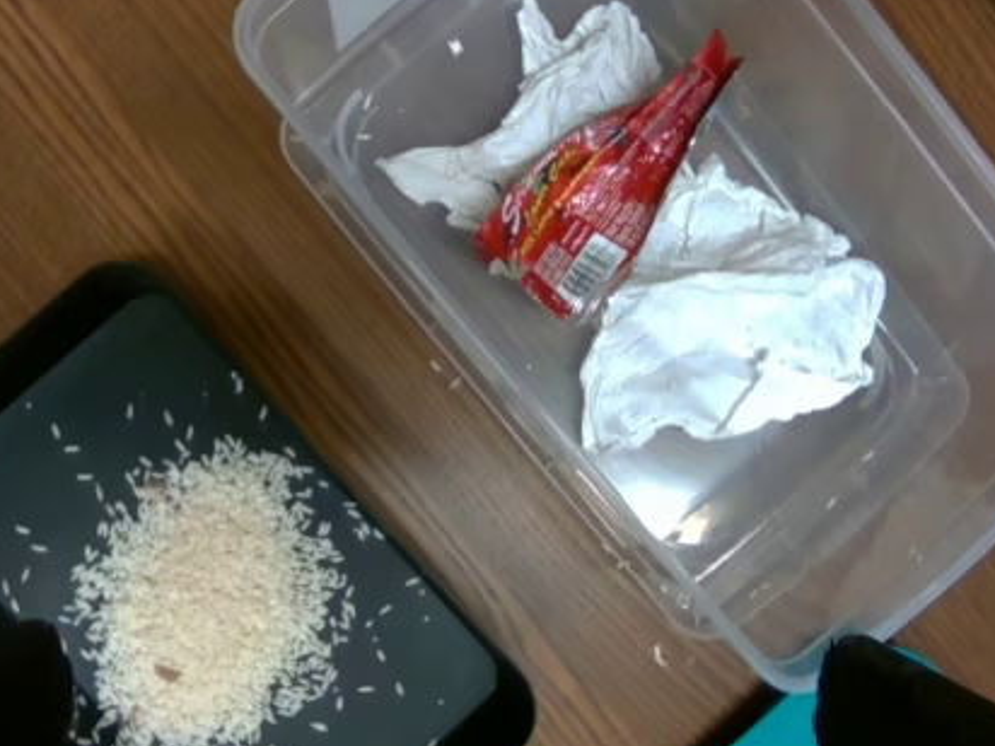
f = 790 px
Compared with panning left, does panning the camera right carry more or less chance of the black tray at pixel [109, 377] blocking the middle of the view? Answer: less
Suppose a robot must pull the black tray at pixel [109, 377], not push it, so it ends up further off-centre in the image. Which side of the black tray at pixel [109, 377] should the gripper hold, right or left? Answer: left
